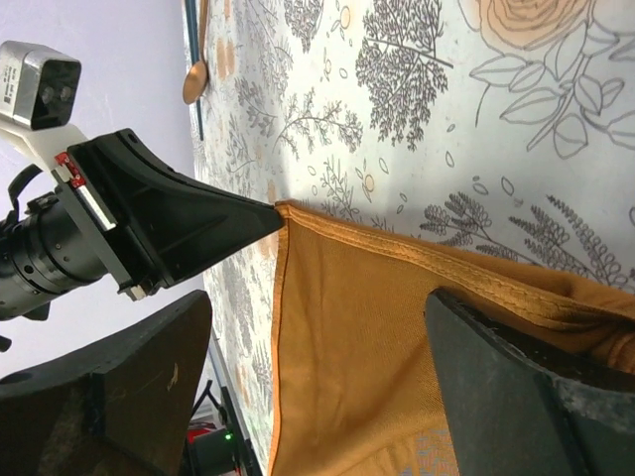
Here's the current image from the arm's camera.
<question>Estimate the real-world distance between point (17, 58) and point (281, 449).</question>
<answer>29.4 cm</answer>
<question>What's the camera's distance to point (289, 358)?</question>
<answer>29.1 cm</answer>
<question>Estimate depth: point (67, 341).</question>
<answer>78.4 cm</answer>
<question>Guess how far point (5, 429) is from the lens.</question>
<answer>5.2 cm</answer>
